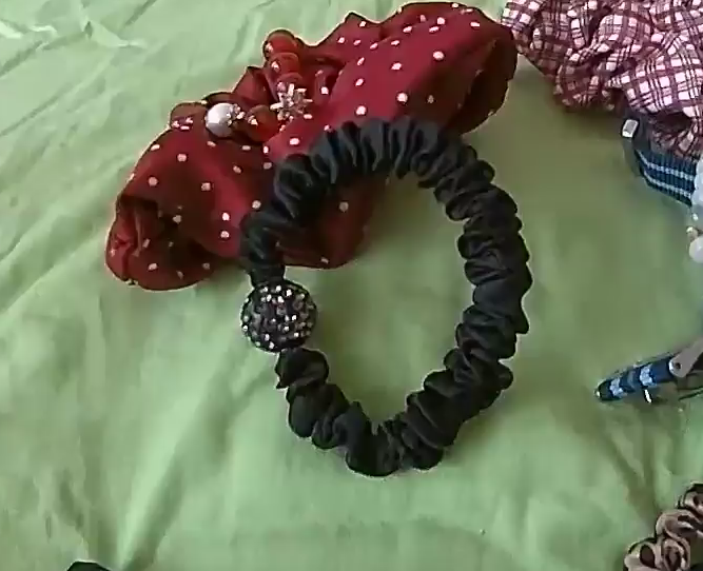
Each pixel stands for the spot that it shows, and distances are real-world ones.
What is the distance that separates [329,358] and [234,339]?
0.02 metres

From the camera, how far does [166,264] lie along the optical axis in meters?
0.13

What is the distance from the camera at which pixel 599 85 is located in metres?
0.15

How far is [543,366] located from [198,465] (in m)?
0.07

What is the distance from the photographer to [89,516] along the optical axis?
0.330 feet

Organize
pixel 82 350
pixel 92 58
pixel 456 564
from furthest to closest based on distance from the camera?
pixel 92 58 > pixel 82 350 > pixel 456 564

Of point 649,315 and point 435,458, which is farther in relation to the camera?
point 649,315

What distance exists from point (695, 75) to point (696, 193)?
41mm

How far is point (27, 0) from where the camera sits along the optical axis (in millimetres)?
262

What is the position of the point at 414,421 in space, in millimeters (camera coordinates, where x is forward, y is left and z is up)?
(103, -10, -22)

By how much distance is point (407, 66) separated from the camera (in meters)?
0.13

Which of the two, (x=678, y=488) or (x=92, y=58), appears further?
(x=92, y=58)

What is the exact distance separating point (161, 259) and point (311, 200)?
0.111 feet

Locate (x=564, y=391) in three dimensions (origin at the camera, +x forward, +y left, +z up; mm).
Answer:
(113, -39, -19)

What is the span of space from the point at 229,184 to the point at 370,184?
0.03 metres

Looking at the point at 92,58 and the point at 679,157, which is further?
the point at 92,58

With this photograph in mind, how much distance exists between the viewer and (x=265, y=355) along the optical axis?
0.391ft

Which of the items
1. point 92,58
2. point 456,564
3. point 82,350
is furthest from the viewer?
point 92,58

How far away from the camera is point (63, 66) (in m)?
0.21

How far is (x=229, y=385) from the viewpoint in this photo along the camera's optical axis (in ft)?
0.38

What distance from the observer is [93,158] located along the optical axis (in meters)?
0.17

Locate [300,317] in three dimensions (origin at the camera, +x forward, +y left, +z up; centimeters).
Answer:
(11.4, 0.9, -0.6)
